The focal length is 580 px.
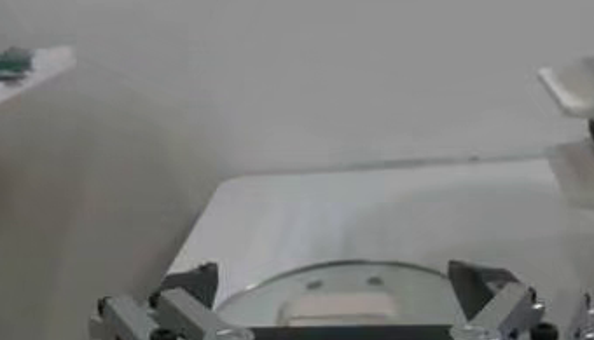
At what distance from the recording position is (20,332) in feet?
3.118

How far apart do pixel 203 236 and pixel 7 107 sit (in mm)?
367

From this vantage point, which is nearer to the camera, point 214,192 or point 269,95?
point 269,95

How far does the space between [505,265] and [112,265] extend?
1.913 ft

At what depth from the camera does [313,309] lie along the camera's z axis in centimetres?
39.0

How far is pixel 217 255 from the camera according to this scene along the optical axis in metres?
0.598

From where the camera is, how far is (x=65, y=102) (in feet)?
2.521

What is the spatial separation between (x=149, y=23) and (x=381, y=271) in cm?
42.0

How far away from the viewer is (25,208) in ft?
2.783

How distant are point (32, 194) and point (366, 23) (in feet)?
1.760

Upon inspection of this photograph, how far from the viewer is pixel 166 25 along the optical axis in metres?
0.702

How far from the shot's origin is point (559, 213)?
57.2 cm

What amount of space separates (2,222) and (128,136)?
263 millimetres

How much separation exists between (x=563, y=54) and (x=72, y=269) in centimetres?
74.0

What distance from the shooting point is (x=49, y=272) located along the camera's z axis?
0.889m

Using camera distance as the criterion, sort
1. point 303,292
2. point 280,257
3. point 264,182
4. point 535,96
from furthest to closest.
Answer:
point 264,182
point 535,96
point 280,257
point 303,292

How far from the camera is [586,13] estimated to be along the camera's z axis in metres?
0.617

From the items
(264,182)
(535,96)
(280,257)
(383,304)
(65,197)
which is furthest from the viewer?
(65,197)

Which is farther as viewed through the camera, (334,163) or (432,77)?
(334,163)

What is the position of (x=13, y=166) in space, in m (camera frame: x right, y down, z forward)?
(-0.405, -0.006, 0.824)

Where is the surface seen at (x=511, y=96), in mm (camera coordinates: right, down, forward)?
(253, -87, 668)

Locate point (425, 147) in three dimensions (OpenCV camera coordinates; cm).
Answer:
(16.0, -2.9, 71.1)

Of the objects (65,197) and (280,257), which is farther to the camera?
(65,197)
